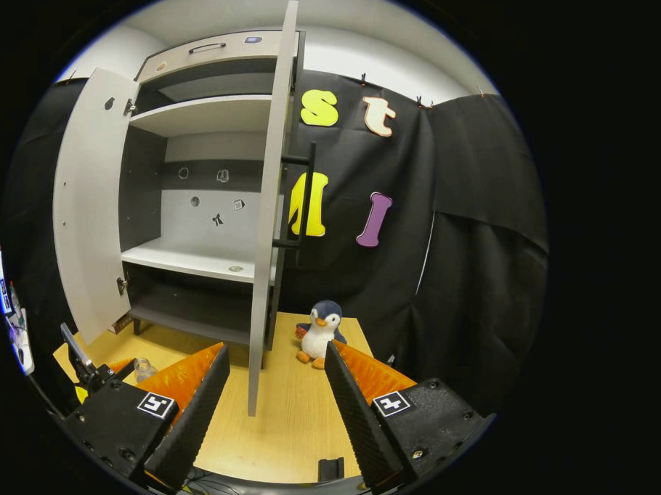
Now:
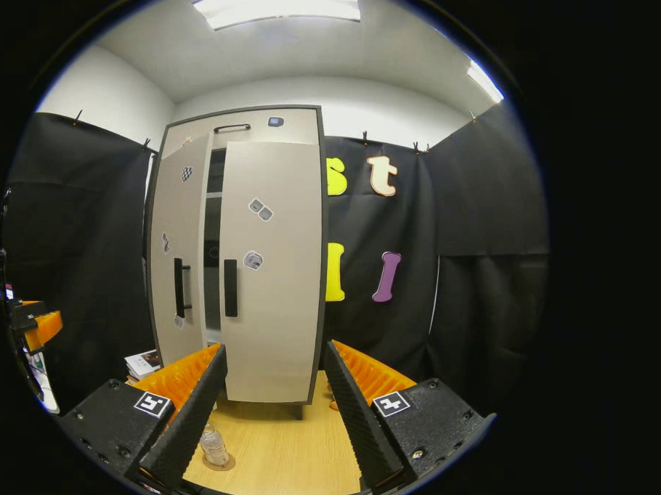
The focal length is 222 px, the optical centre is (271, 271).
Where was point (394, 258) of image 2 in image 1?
[384, 201]
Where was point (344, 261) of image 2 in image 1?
[327, 194]
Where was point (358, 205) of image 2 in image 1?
[348, 140]
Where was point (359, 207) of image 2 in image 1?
[350, 141]
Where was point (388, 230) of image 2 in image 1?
[380, 171]
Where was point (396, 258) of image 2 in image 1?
[386, 202]
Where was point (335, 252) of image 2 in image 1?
[318, 183]
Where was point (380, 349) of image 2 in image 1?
[361, 301]
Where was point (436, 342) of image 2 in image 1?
[421, 303]
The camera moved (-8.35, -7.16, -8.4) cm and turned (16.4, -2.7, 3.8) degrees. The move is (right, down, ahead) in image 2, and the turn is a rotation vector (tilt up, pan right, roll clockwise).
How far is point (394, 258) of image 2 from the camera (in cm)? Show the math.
Match in image 1: (384, 201)
Lens distortion: too large to triangulate
Estimated depth ≈ 101.1 cm
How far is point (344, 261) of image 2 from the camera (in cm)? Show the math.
Match in image 1: (327, 194)
Lens distortion: too large to triangulate
Estimated depth ≈ 103.9 cm
